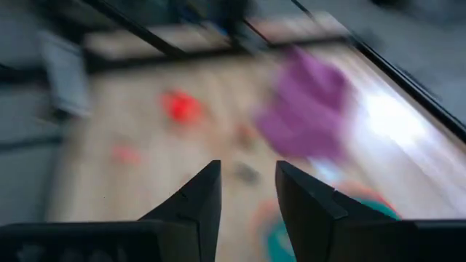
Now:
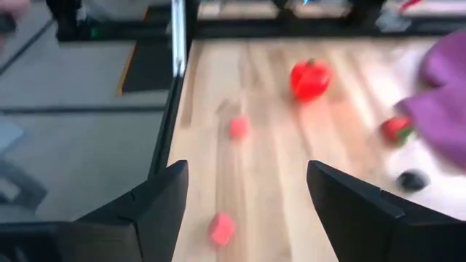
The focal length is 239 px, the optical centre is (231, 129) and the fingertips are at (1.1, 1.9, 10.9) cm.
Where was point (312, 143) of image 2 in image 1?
[185, 155]
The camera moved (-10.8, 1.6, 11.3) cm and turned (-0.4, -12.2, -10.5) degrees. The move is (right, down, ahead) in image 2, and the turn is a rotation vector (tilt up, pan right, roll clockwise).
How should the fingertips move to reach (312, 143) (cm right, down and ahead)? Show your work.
In image 1: (185, 155)
Lens distortion: small
With the camera's turn undone = (185, 155) rotated by (0.4, 12.2, 10.5) degrees = (232, 149)
Shift in x = 232 - 312 = -80 px
Pixels from centre = 232 - 231 = 1 px
Depth = (focal length * move right - pixels from centre * move ahead) / shift = (239 * (-10.8) - 1 * 11.3) / (-80) = (-2581.2 - 11.3) / (-80) = -2592.5 / (-80) = 32.4 cm
Right of the camera = (x - centre x) * depth / focal length = (312 - 231) * 32.4 / 239 = 11.0 cm
Down from the camera = (y - centre y) * depth / focal length = (143 - 129) * 32.4 / 239 = 1.9 cm
Offset = (right, down, depth) - fingertips = (11.0, 1.9, 32.4) - (1.1, 1.9, 10.9) = (9.9, 0.0, 21.5) cm
Between the fingers? no
